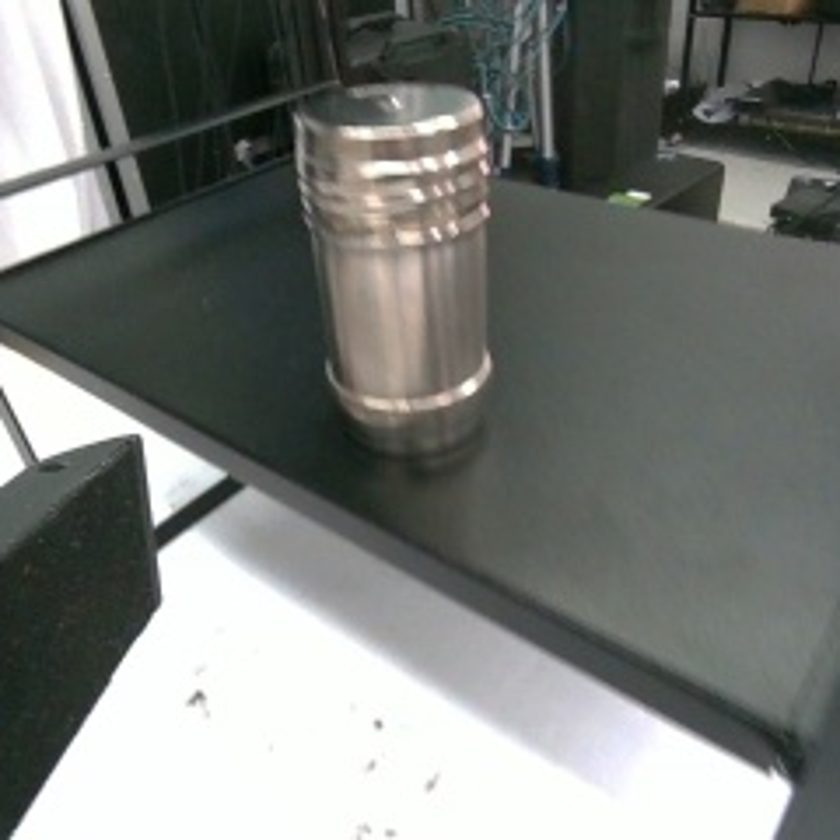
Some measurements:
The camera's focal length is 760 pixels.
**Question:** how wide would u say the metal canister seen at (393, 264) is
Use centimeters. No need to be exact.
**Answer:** The metal canister seen at (393, 264): about 4 cm.

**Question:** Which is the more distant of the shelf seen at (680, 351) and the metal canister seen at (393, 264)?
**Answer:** The shelf is more distant.

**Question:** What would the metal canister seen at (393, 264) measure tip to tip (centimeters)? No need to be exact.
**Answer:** Best guess, 9 cm.

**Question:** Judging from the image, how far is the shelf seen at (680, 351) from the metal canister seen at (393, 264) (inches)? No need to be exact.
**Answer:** roughly 4 in

